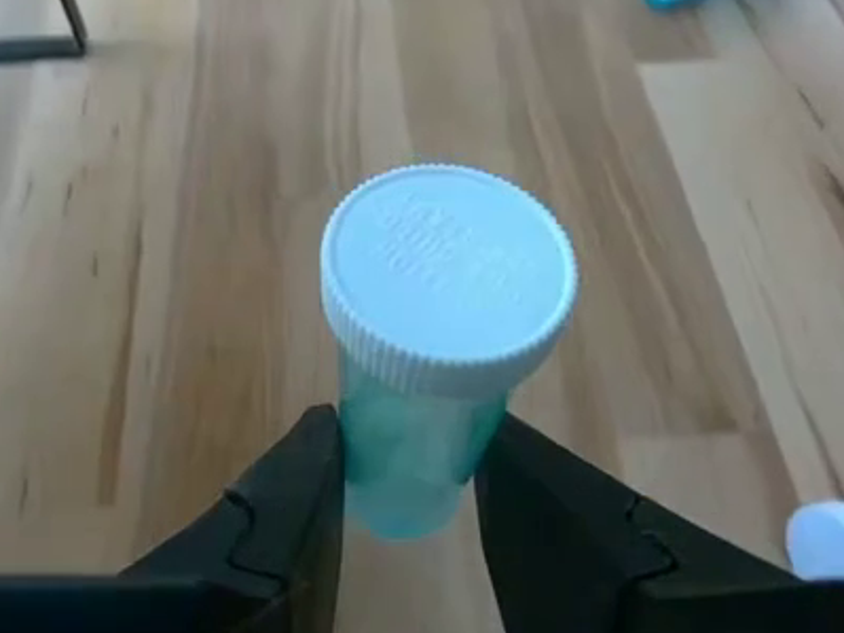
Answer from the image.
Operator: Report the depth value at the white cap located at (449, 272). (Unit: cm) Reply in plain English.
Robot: Approximately 7 centimeters.
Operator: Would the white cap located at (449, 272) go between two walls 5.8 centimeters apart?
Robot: Yes.
